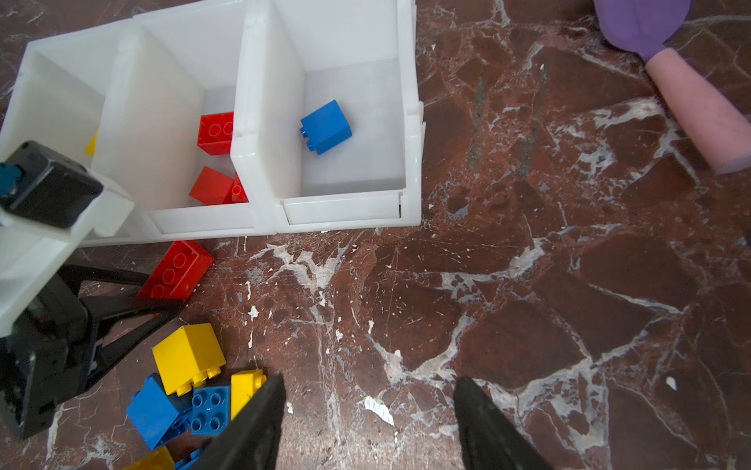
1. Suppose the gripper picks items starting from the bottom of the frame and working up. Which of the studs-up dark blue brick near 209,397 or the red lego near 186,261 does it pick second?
the red lego
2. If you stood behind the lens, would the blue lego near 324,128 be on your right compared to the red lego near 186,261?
yes
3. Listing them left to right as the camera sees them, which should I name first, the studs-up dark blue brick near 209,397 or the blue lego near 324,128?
the studs-up dark blue brick
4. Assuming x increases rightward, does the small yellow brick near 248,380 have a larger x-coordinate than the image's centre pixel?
no
